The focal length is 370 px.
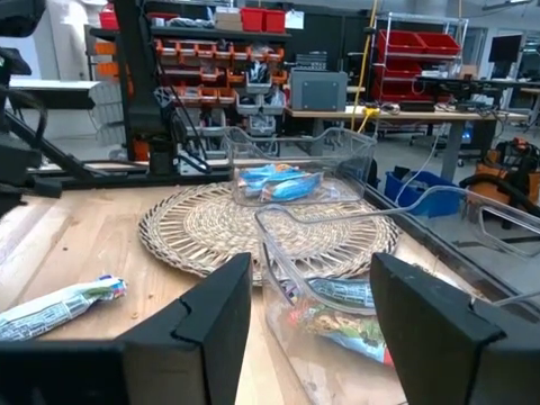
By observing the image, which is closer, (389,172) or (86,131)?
(389,172)

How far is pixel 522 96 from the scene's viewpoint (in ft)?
15.477

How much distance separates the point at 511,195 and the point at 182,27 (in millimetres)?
2542

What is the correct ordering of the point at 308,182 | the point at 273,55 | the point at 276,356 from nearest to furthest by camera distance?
the point at 276,356, the point at 308,182, the point at 273,55

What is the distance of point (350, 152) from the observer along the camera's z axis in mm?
709

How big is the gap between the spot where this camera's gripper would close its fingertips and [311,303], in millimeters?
150

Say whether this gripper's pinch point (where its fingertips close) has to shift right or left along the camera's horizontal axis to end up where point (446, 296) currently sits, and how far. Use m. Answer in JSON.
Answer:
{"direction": "right", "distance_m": 0.024}

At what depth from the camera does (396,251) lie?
1.599 ft

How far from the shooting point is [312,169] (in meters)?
0.728

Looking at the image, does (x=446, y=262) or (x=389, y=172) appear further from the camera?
(x=389, y=172)

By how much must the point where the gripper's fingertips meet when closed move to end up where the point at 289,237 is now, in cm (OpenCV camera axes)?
(1.5, 3.0, 40.0)

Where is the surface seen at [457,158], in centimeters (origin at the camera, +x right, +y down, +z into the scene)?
(166.1, -39.4, 318.0)

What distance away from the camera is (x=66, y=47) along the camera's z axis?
4675 millimetres

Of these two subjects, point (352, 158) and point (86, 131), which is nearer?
point (352, 158)

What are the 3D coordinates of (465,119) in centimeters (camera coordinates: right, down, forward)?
(154.5, -65.4, 283.6)

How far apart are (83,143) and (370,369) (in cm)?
384.2

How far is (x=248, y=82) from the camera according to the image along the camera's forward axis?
7.531 ft

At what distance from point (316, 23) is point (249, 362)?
512.4 cm

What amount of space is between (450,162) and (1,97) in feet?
11.220

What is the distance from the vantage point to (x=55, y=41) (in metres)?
4.584

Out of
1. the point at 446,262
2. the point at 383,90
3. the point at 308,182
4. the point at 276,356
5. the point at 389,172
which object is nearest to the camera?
the point at 276,356

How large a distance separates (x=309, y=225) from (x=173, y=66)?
7.058 feet

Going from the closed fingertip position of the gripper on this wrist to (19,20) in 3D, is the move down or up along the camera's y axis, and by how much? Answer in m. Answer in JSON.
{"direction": "up", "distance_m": 0.195}

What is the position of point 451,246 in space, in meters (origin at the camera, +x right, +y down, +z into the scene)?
(0.235, 0.057, 0.463)

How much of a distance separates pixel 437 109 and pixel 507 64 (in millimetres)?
2412

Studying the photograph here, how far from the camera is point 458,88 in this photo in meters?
3.373

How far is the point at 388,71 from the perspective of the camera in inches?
171.90
